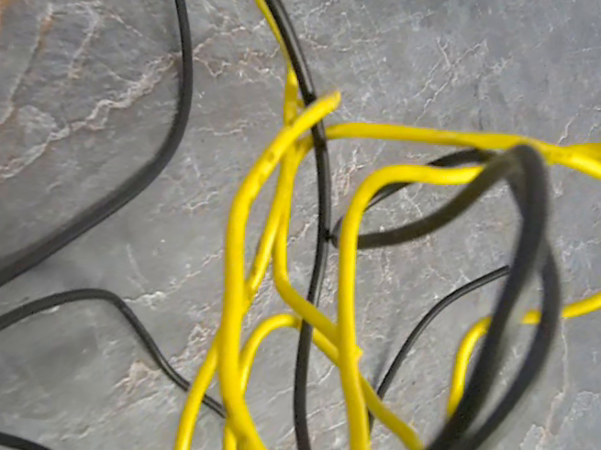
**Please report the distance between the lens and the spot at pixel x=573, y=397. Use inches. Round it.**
14 in

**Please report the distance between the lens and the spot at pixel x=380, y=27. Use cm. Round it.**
29 cm

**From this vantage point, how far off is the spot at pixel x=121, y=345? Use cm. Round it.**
17 cm

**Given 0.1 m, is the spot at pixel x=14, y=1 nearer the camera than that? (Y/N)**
N

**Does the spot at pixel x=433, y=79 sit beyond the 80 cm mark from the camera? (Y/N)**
N

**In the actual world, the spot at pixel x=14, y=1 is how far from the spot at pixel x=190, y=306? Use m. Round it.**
0.09 m

